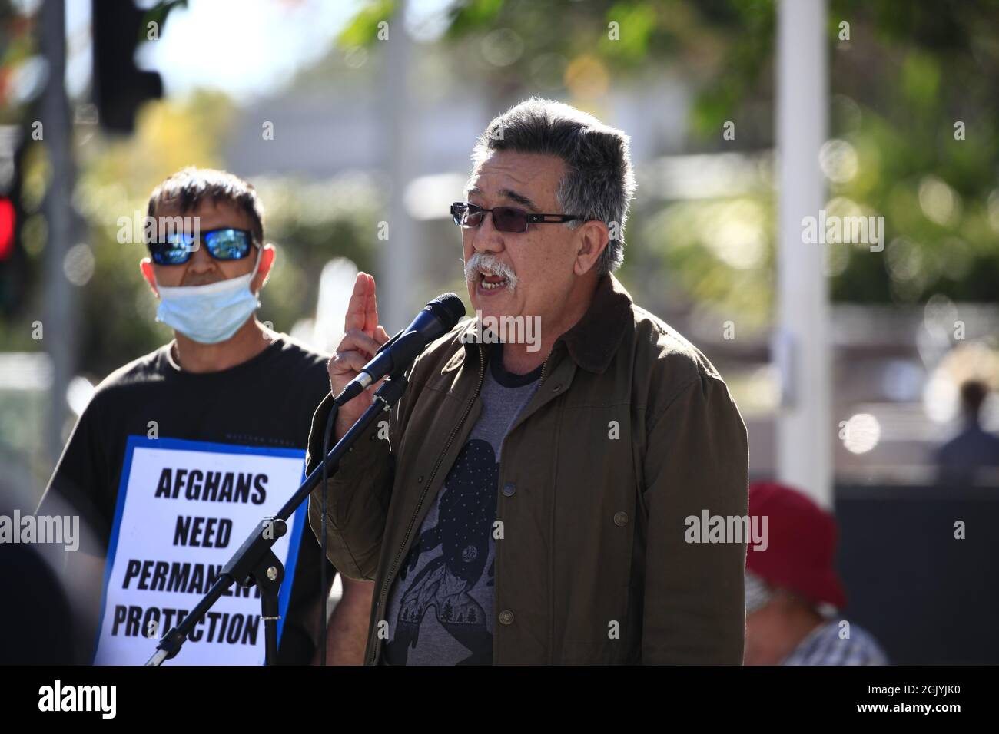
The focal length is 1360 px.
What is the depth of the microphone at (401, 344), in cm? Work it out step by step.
Edges: (341, 406), (459, 297)
Actual size across the line of sight ≈ 36.4 cm
Size in the image = √((459 - 341)² + (406 - 297)²) = 161 px
Distance from the camera = focal length × actual size / size in the image = 1360 × 36.4 / 161 = 307.5 cm
